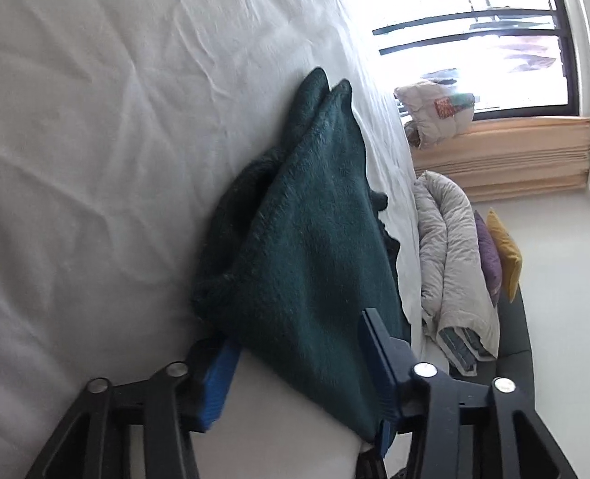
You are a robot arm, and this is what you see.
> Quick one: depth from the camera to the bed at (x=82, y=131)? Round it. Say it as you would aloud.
six centimetres
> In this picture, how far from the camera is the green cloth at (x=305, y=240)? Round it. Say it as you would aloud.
fifteen centimetres
